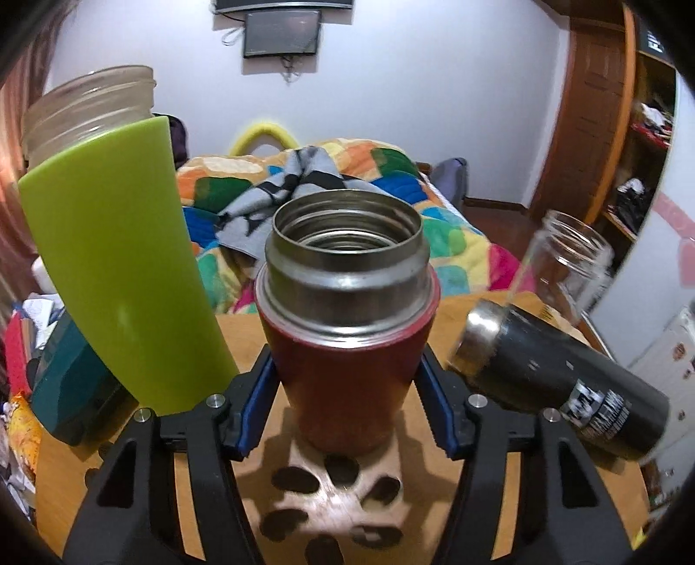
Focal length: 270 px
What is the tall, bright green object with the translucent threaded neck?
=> It is a bottle without a cap.
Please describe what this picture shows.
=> The picture shows a gripper around a red container with an open metal rim, with other bottles nearby and a bed with a colourful patchwork-patterned cover in the background.
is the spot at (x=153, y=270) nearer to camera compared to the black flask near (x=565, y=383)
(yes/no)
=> Yes
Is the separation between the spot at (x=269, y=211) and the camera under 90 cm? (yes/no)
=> Yes
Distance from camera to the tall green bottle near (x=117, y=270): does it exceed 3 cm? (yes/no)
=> Yes
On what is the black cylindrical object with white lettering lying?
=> It is lying on a wooden table.
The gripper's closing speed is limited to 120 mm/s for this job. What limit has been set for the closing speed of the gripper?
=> 120 mm/s
